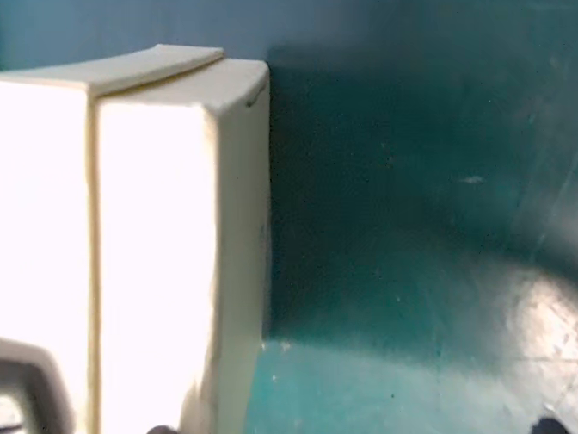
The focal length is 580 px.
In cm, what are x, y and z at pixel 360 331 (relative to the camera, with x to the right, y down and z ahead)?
(1.9, 2.6, 14.9)

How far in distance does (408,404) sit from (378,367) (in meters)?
0.011

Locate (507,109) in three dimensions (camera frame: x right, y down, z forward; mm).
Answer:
(42, -19, 106)

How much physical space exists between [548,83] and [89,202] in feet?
0.265

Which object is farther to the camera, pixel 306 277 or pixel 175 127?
pixel 306 277

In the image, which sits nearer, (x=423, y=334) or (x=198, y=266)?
(x=198, y=266)

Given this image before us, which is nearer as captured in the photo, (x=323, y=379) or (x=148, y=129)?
(x=148, y=129)

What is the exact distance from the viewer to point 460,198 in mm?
118

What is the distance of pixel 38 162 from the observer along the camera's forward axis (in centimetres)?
9.6

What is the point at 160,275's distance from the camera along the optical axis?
3.89 inches

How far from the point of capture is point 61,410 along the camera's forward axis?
0.336 feet

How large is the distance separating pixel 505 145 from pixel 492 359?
41 mm

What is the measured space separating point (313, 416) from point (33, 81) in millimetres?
115

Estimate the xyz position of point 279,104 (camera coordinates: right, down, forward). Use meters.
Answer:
(-0.002, -0.030, 0.160)

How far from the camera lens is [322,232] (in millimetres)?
155

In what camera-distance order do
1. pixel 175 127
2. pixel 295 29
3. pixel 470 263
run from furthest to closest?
pixel 295 29
pixel 470 263
pixel 175 127

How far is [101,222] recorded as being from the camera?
98 mm

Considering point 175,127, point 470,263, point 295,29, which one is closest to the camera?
point 175,127

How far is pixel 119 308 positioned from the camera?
0.328 ft

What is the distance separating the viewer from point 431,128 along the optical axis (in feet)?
0.396

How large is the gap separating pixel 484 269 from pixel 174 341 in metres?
0.061

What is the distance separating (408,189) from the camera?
12.9 cm
